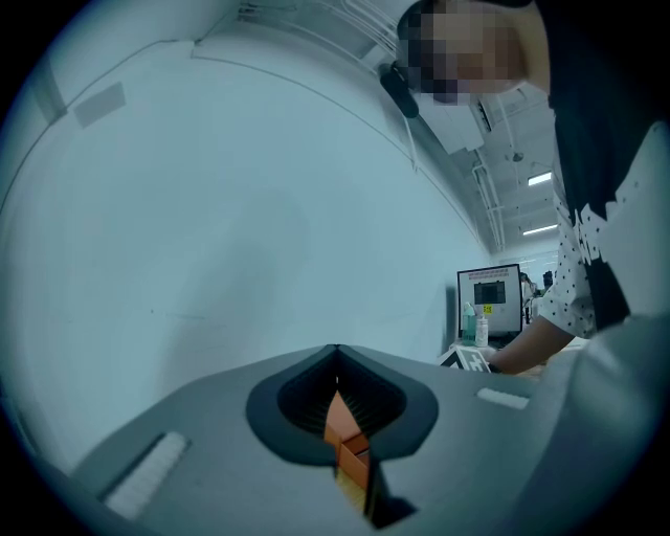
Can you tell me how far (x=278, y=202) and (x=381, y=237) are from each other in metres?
0.448

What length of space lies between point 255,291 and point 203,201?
0.896ft

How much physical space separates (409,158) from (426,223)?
58.5 cm

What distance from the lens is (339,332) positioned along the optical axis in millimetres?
491

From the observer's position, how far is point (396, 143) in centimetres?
99.1

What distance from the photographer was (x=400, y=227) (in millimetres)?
786

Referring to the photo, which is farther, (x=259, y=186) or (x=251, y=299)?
(x=259, y=186)

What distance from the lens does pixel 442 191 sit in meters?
1.467

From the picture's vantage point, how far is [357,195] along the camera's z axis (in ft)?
2.092

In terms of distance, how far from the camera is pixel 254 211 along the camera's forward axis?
39.8 centimetres

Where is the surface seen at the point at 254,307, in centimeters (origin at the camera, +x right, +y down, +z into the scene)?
(-20.1, 10.1, 36.5)

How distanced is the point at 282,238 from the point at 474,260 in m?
2.781

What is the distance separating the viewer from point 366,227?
63.8 cm

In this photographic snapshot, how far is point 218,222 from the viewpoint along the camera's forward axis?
33.9cm

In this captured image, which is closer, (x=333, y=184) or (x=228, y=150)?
(x=228, y=150)

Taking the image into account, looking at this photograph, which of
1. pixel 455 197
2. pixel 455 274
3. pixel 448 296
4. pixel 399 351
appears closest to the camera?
pixel 399 351

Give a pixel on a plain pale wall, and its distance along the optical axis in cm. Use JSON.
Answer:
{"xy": [210, 209], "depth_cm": 33.0}

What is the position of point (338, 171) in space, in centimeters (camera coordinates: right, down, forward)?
(1.4, -40.0, 60.1)
